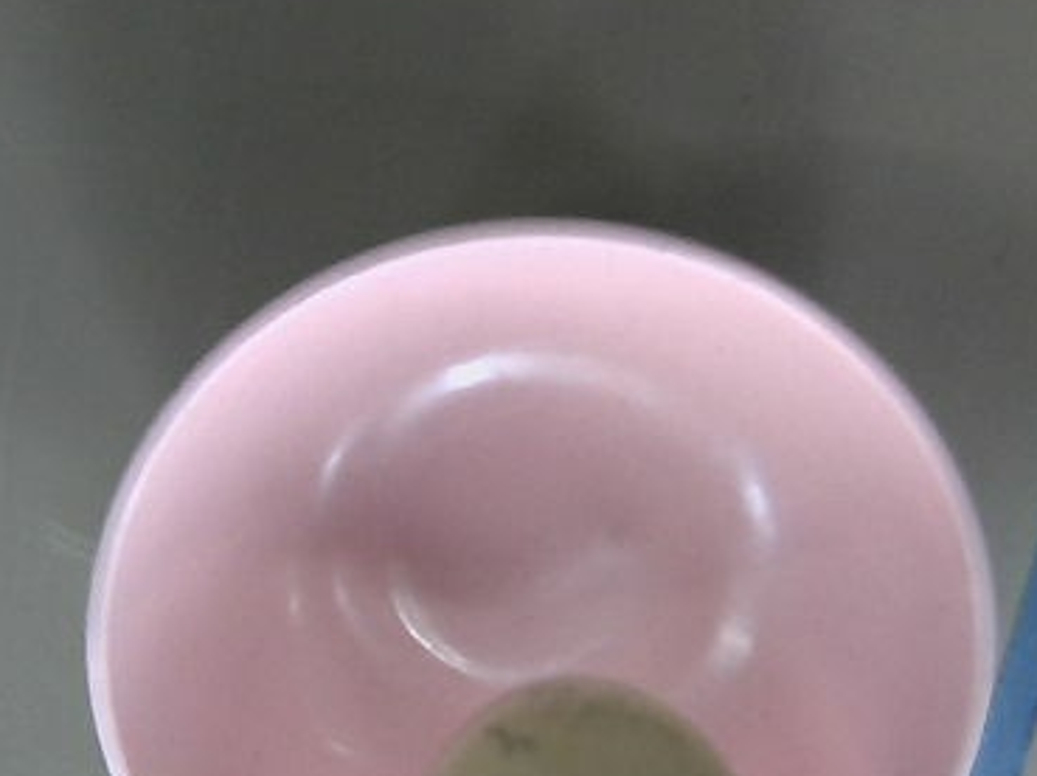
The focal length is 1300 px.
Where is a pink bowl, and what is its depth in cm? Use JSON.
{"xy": [501, 454], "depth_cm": 23.0}
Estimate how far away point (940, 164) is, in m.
0.223
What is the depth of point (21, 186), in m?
0.226
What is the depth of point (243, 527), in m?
0.215
